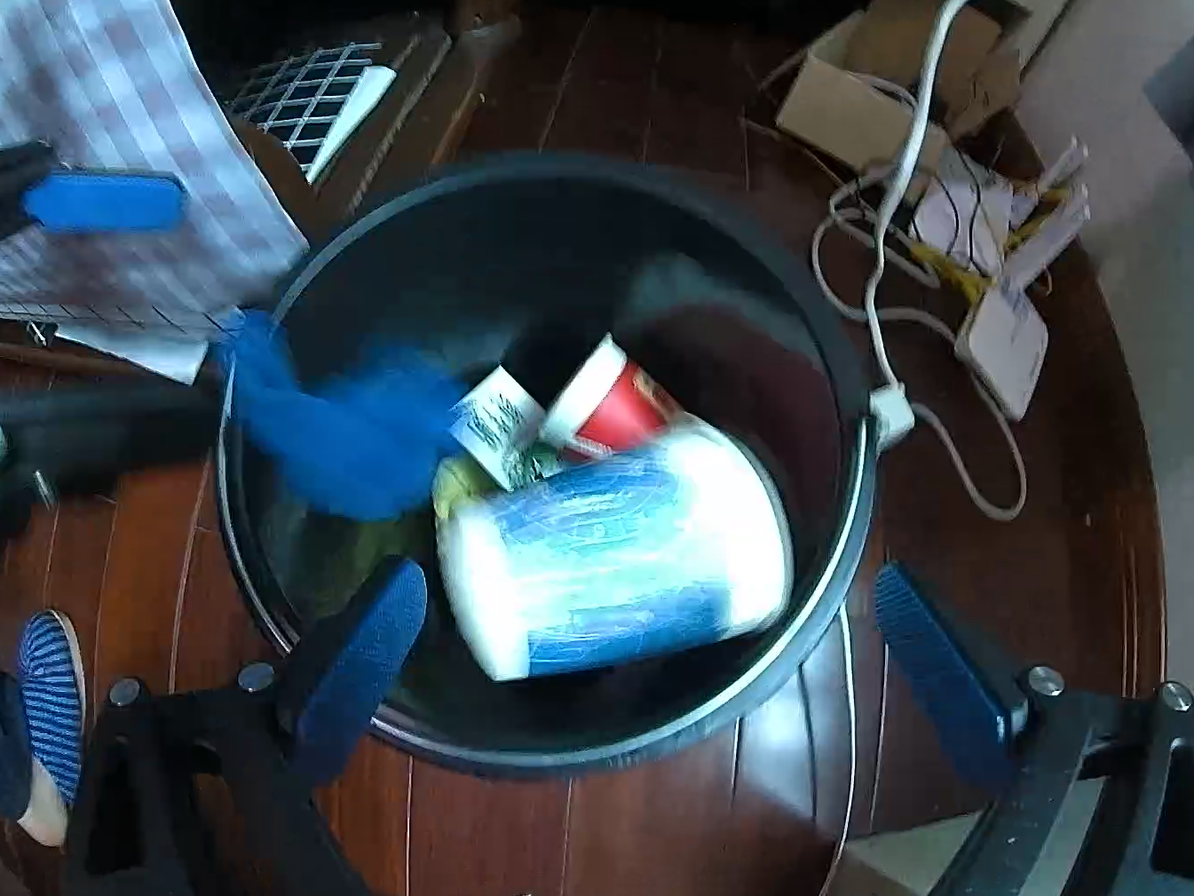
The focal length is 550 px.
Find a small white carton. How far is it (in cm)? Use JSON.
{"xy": [496, 420], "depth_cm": 33.4}
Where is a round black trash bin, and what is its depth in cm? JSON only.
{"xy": [845, 522], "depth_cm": 16.8}
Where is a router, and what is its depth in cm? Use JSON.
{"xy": [1000, 336], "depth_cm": 47.4}
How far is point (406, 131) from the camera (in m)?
0.437
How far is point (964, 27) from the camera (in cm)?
54.4
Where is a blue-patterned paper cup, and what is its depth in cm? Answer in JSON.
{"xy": [616, 575], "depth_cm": 13.2}
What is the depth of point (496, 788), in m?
0.313
